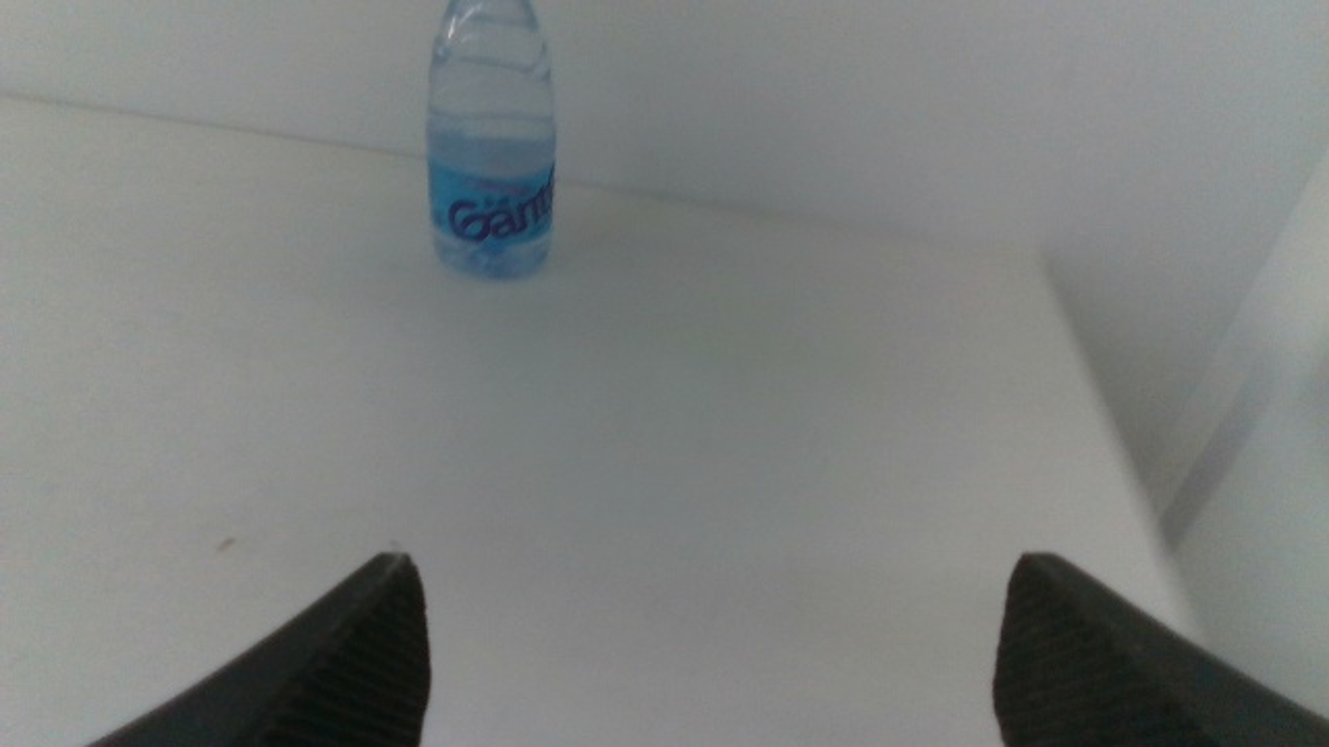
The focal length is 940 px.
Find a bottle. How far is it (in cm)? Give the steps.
Location: (491, 90)
Opposite edges: (428, 139), (555, 139)
Span in the image = 555 - 428 = 127 px
Actual span: about 6.3 cm
Distance from the camera = focal length * actual span / span in the image = 940 * 6.3 / 127 = 46.6 cm
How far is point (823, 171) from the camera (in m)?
0.623
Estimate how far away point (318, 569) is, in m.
0.339
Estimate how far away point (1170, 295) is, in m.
0.650
